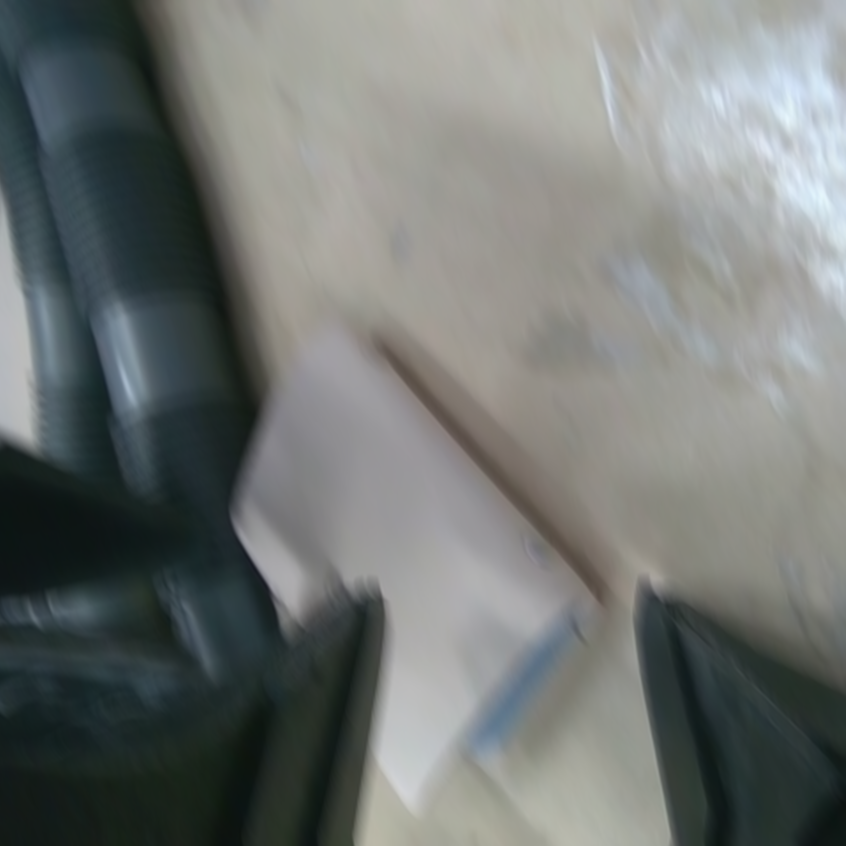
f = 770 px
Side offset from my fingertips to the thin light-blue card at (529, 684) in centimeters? Right: 0.4 cm
